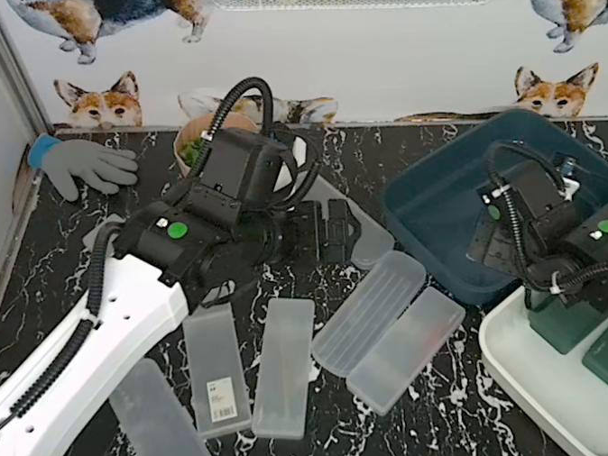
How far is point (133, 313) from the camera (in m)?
0.486
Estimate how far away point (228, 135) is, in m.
0.575
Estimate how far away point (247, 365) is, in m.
0.944
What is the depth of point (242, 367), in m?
0.937
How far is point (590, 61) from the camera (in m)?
1.178
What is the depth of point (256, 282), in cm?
103.2
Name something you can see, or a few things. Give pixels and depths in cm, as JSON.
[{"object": "clear case with pencil", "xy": [283, 374], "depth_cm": 92.7}, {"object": "clear case with red pen", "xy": [430, 317], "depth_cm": 97.1}, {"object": "grey work glove", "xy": [70, 162], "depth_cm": 118.6}]
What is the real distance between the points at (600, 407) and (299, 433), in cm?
40.6
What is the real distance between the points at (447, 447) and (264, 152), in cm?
51.0
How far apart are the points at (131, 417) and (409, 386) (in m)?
0.371
